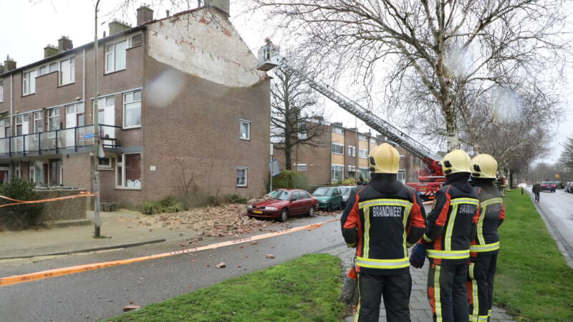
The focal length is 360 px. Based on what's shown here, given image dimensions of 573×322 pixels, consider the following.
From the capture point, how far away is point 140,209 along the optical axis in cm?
1655

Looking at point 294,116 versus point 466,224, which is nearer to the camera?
point 466,224

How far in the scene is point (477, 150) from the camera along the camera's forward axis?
19.0 metres

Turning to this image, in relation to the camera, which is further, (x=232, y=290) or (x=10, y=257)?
(x=10, y=257)

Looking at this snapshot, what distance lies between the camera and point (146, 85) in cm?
1697

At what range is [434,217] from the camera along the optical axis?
362 centimetres

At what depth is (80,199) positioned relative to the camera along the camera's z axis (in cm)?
1231

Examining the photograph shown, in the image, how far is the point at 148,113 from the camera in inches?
667

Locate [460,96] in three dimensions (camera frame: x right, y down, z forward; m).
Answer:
(4.88, -1.80, 10.18)

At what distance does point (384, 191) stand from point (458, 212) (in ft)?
3.70

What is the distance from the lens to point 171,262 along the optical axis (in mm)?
7320

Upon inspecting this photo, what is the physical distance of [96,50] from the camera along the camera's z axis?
34.3 feet

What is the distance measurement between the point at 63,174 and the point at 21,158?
5.41m

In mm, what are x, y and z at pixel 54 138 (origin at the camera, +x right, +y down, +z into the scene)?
(-12066, -1175, 18859)

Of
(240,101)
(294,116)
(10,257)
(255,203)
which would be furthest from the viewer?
(294,116)

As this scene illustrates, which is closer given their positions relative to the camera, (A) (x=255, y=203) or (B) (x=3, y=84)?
(A) (x=255, y=203)

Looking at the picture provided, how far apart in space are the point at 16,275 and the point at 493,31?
33.4 feet

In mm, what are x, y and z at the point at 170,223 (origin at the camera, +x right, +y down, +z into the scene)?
(-4255, 2305, 13320)

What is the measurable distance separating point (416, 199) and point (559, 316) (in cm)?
282

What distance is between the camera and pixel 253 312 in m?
4.18

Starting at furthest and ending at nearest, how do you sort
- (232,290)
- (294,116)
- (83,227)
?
(294,116), (83,227), (232,290)

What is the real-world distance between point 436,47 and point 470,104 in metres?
6.43

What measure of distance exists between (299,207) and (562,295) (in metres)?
11.3
